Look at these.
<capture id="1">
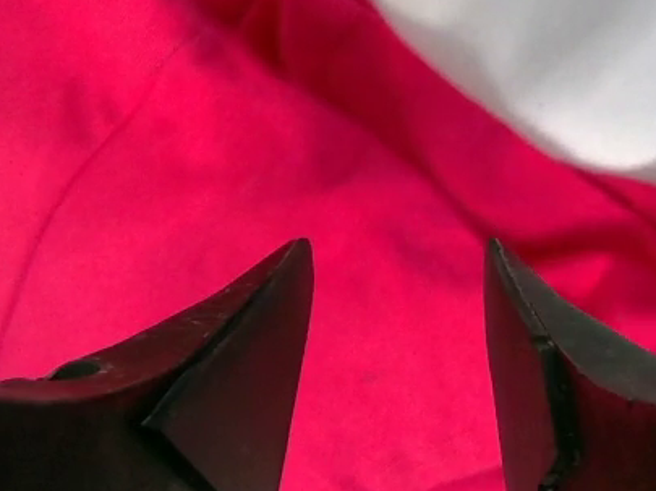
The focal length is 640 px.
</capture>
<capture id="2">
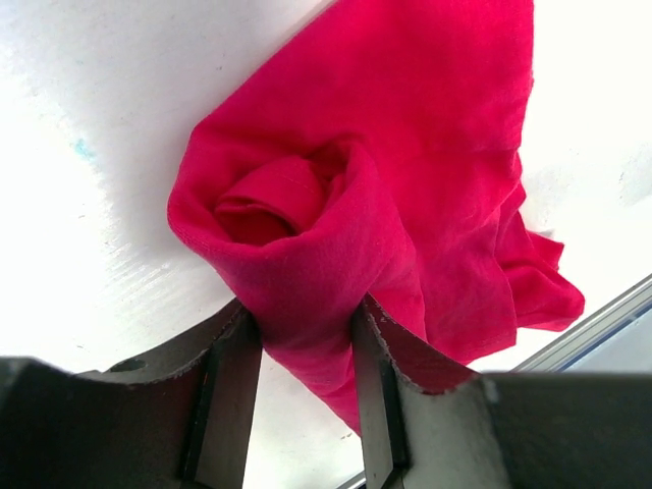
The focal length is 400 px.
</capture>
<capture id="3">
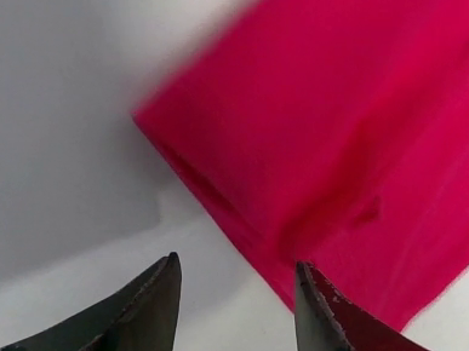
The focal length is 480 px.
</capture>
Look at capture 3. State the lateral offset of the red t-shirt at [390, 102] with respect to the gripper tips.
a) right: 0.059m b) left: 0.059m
a
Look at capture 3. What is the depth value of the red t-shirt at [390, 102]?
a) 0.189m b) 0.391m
a
